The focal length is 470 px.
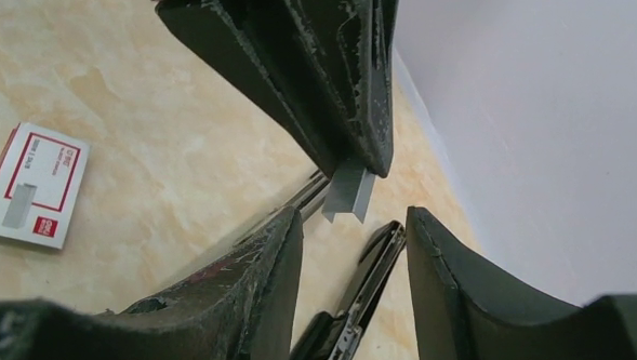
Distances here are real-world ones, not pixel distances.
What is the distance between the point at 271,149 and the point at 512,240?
1.258ft

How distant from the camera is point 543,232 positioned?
0.599 m

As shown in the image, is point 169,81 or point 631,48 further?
point 631,48

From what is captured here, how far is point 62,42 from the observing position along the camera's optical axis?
33.4 cm

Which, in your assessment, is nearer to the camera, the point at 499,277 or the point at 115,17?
the point at 499,277

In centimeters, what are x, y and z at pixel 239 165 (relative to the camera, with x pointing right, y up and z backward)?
(-6.3, 1.2, -39.3)

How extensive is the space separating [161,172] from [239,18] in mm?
236

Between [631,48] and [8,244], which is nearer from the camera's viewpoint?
[8,244]

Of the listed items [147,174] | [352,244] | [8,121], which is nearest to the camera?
[8,121]

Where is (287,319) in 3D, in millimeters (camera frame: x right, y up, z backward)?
(-7, -34, -118)

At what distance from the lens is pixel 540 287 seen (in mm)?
607

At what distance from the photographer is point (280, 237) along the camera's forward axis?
116mm

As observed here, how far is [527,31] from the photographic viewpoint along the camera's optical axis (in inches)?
23.40

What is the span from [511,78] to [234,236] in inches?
17.85

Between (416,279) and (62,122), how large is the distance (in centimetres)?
27.2

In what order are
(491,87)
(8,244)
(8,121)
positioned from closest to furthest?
1. (8,244)
2. (8,121)
3. (491,87)

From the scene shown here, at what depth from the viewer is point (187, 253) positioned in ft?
1.065

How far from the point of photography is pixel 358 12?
4.18 inches

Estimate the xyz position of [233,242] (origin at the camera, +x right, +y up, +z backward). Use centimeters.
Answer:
(-6.1, -4.5, -35.3)

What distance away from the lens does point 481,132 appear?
2.125ft

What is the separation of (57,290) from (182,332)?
0.809 feet

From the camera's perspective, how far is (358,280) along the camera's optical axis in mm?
393

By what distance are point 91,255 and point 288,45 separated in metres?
0.204
